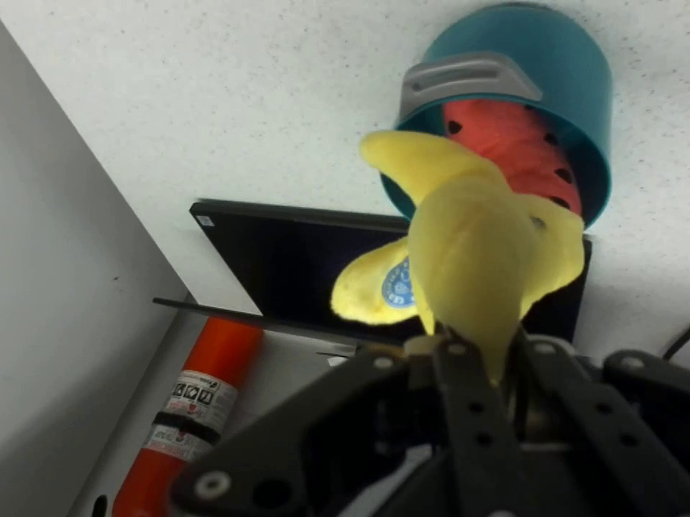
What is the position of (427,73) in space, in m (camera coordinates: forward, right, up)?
(0.217, 0.034, 0.077)

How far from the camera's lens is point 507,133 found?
0.26 m

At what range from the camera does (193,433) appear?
0.63 meters

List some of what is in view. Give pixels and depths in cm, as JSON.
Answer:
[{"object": "yellow plush banana", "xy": [472, 243], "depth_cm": 14.6}, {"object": "watermelon", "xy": [518, 148], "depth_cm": 25.7}, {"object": "pot", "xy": [561, 57], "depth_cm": 23.4}]

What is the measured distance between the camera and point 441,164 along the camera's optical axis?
0.19m

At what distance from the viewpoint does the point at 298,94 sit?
36.4 cm

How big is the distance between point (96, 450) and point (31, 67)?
1.529 feet

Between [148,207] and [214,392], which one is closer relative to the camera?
[148,207]

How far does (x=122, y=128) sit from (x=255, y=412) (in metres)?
0.40

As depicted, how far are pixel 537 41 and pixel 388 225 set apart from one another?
216 millimetres

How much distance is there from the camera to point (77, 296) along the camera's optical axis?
24.44 inches

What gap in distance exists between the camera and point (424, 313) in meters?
0.16

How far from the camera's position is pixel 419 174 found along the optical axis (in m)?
0.20

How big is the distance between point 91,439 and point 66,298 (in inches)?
7.85

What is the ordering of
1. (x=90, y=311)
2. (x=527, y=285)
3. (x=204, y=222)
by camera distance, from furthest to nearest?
(x=90, y=311), (x=204, y=222), (x=527, y=285)

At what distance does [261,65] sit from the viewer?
0.35 m

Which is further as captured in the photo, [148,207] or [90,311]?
[90,311]

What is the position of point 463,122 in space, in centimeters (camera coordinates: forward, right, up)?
(27.1, 6.1, 7.1)
